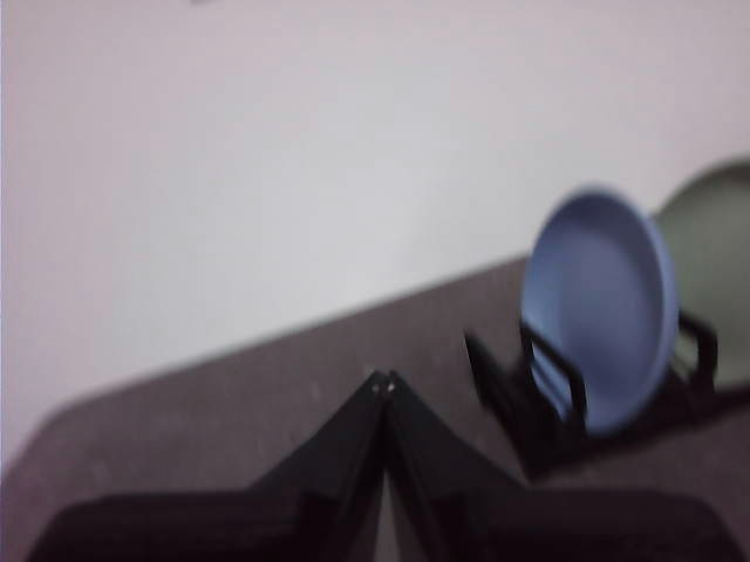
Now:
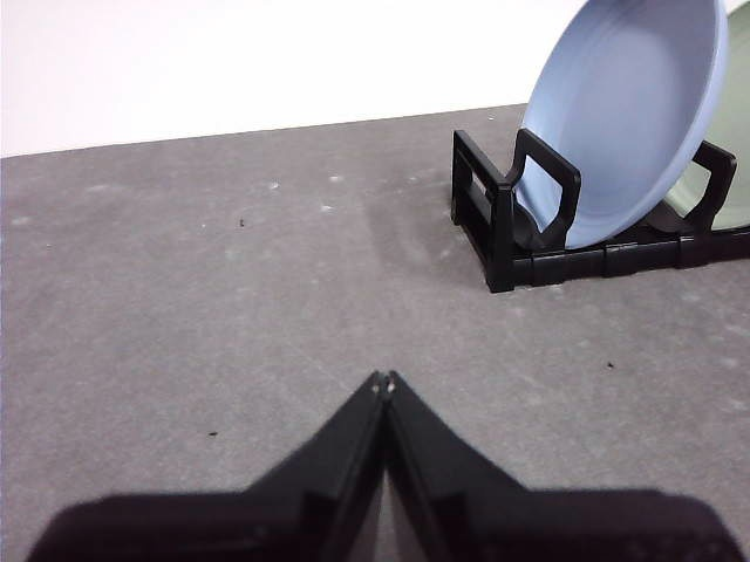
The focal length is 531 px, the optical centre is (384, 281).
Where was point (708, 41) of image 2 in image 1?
[657, 255]
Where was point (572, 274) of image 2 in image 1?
[599, 453]
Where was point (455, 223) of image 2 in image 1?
[483, 404]
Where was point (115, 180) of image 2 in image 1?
[176, 407]
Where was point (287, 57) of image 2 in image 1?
[309, 263]
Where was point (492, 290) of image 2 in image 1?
[530, 477]
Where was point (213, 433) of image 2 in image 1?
out of view
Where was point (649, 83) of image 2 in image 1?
[621, 277]
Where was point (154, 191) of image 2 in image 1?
[212, 413]
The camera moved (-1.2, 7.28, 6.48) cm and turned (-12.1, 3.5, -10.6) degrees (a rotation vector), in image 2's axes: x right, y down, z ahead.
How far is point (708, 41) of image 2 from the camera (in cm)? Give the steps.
Same point in image 1: (657, 255)
Lens distortion: small
Without the rotation = (657, 255) rotated by (12.1, -3.5, 10.6) degrees = (633, 191)
Disparity in y = 191 − 41 = 150 px
Pixels from centre = 191 − 281 = -90 px
Depth = (focal length × move down − pixels from centre × move ahead) / disparity = (531 × 7.28 − (-90) × 6.48) / 150 = (3865.68 − (-583.2)) / 150 = 4448.88 / 150 = 29.7 cm
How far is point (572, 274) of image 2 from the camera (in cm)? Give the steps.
Same point in image 1: (599, 453)
Lens distortion: small
Without the rotation = (599, 453) rotated by (12.1, -3.5, 10.6) degrees = (530, 364)
Disparity in y = 364 − 274 = 90 px
Pixels from centre = 364 − 281 = 83 px
Depth = (focal length × move down − pixels from centre × move ahead) / disparity = (531 × 7.28 − 83 × 6.48) / 90 = (3865.68 − 537.84) / 90 = 3327.84 / 90 = 37.0 cm
